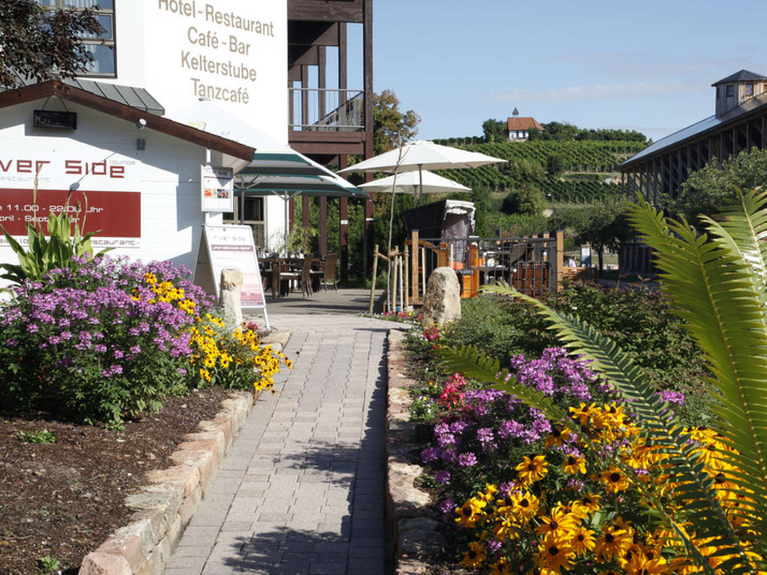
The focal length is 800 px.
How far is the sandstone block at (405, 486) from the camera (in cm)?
416.4
